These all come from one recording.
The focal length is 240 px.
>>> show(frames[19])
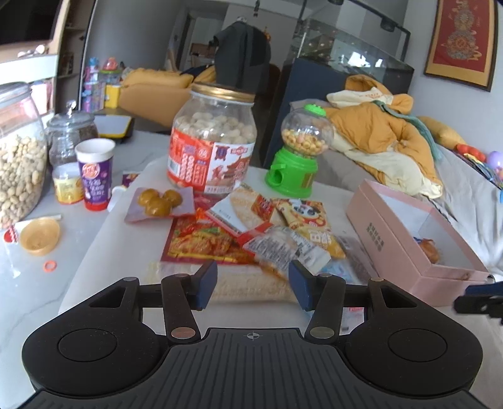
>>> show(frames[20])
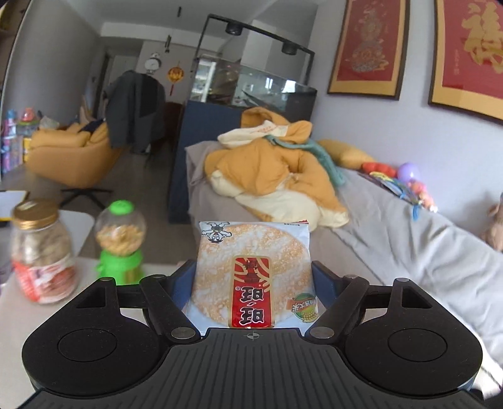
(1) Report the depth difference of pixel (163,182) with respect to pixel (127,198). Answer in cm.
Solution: Roughly 54.8 centimeters.
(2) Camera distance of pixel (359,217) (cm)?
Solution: Roughly 103.8 centimeters.
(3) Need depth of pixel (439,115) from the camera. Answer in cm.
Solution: Roughly 83.5 centimeters.
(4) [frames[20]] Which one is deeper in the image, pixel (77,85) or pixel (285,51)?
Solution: Pixel (77,85).
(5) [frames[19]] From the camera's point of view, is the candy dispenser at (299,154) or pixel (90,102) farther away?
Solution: Pixel (90,102).
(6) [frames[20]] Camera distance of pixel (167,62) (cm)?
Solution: Roughly 393.5 centimeters.
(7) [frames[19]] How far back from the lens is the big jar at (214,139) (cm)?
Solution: Roughly 27.4 centimeters.
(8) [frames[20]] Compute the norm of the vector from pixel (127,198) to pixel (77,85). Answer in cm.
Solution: Roughly 331.6 centimeters.
